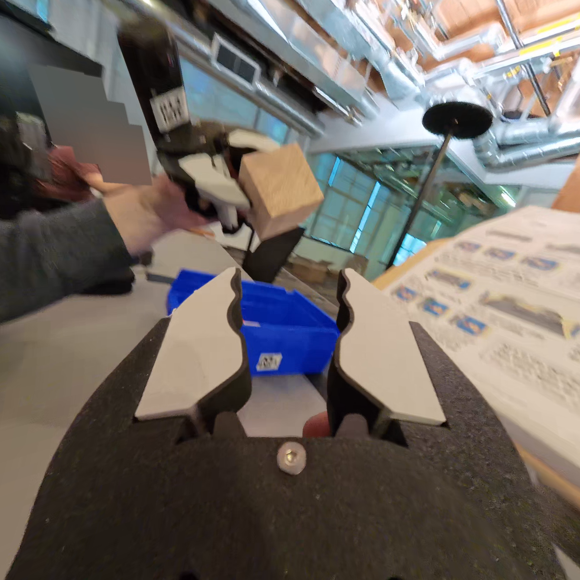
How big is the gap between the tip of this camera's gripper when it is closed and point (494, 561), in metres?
0.122

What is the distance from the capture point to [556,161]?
2.855 m

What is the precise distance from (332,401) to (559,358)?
26.9 centimetres

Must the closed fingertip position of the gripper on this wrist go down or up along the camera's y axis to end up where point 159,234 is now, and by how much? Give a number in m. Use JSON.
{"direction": "up", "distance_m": 0.063}

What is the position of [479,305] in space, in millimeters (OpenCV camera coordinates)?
(223, 19, 286)

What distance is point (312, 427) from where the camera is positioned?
33.5 cm

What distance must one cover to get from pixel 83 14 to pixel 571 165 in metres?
6.234

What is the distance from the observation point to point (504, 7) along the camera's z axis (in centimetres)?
185.6

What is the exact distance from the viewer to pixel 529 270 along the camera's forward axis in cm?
29.9

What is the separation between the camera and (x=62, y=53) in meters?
2.501

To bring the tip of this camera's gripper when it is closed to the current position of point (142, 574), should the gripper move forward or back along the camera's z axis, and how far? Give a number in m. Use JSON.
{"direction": "back", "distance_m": 0.107}

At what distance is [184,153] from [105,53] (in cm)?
519.7

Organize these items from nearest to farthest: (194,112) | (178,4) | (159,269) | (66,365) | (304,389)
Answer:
(66,365)
(304,389)
(159,269)
(178,4)
(194,112)

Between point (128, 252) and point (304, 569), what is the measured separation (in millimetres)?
353

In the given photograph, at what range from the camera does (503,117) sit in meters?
2.878

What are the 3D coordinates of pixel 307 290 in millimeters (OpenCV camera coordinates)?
(315, 13, 4332)

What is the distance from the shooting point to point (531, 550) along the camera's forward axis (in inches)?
1.64

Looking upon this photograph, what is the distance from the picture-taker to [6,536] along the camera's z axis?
16.4 cm

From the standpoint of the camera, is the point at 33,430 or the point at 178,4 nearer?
the point at 33,430

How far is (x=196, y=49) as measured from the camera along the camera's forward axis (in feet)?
11.217

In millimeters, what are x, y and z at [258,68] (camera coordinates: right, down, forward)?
(-470, -3334, 3662)

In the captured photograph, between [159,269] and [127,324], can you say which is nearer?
[127,324]

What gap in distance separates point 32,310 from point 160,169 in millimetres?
4556

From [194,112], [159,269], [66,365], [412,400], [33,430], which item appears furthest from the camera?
[194,112]

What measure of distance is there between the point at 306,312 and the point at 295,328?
0.182 meters

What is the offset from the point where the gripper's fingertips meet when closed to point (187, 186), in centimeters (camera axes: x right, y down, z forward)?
(-10.0, -9.0, 9.2)
